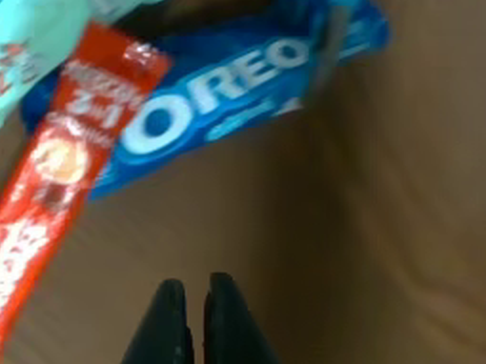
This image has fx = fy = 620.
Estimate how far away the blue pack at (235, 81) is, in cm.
26.2
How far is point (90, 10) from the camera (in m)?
0.217
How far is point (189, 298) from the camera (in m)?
0.083
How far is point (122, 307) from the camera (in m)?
0.284
